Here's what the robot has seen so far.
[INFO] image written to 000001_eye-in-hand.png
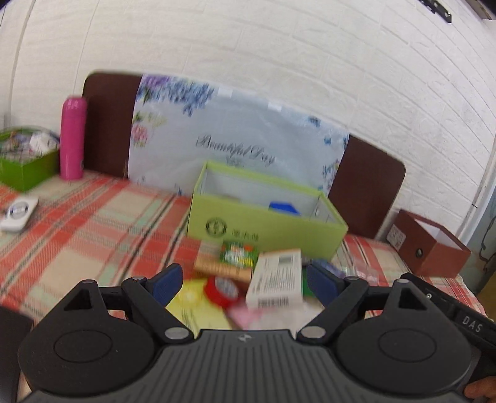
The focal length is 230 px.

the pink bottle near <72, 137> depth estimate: 393 mm.
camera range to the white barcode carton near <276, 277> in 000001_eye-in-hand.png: 286 mm.
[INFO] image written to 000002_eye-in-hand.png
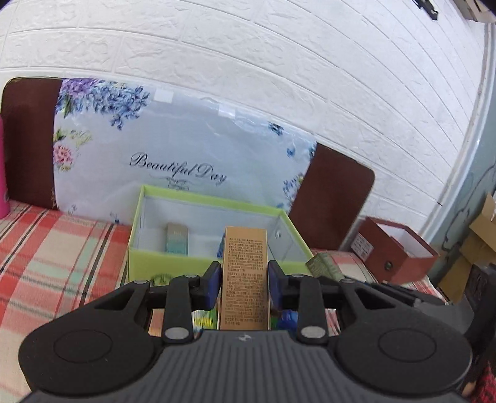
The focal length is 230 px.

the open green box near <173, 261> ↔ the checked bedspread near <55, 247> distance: 222 mm.
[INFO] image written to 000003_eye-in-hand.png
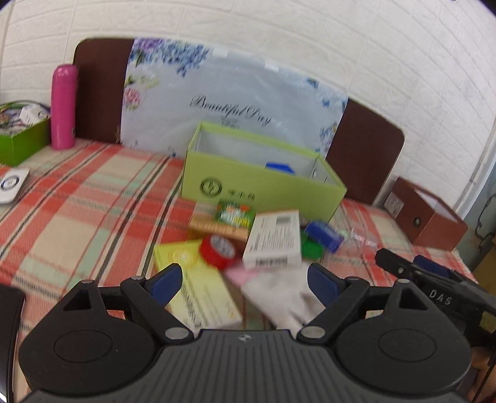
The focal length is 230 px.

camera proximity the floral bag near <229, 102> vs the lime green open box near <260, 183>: The lime green open box.
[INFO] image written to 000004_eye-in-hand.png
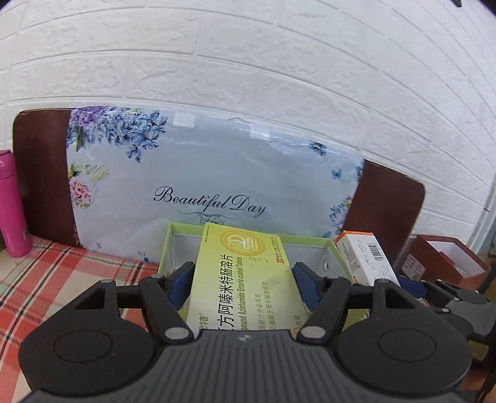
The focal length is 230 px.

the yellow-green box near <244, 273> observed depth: 134 mm.
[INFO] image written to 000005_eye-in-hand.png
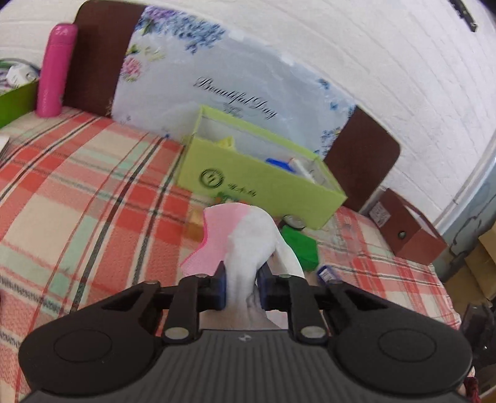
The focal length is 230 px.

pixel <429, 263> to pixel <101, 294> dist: 905 mm.
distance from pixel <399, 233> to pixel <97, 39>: 852 mm.
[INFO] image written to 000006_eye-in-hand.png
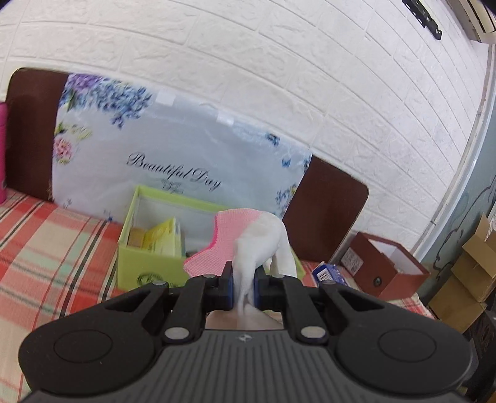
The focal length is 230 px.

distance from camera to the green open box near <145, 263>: 259 mm.
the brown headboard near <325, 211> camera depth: 515 mm.
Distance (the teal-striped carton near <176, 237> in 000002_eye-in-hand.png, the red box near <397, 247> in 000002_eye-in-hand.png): 502 mm.
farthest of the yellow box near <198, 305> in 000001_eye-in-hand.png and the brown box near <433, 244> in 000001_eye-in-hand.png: The brown box.
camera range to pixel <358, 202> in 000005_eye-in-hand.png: 610 mm.
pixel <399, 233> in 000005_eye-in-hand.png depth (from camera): 526 mm.
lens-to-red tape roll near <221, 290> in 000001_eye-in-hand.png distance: 260 mm.
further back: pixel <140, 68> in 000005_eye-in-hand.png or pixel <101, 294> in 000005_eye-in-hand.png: Pixel <140, 68> in 000005_eye-in-hand.png.
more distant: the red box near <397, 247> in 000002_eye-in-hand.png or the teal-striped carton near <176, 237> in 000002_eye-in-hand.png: The red box.
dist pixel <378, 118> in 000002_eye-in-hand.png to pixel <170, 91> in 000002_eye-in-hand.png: 457 mm.
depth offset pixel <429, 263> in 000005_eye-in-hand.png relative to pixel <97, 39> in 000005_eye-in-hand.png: 307 mm.
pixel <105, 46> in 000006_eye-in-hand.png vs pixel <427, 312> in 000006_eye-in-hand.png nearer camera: Pixel <105, 46> in 000006_eye-in-hand.png.
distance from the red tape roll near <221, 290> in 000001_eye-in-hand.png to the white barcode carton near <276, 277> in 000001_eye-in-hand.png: 75 mm.
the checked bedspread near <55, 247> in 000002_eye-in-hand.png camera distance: 272 mm.
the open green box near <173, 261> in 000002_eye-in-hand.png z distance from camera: 262 mm.
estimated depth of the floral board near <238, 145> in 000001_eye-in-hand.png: 486 mm.
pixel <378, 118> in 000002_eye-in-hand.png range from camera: 463 mm.
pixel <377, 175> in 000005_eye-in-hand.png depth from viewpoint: 562 mm.
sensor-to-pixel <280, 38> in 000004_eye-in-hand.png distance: 278 mm.
